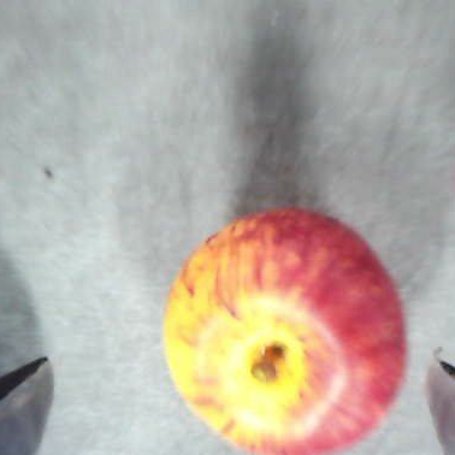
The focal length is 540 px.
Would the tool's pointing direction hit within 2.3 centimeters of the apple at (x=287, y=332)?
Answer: Yes
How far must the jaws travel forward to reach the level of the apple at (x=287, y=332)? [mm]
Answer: 15 millimeters
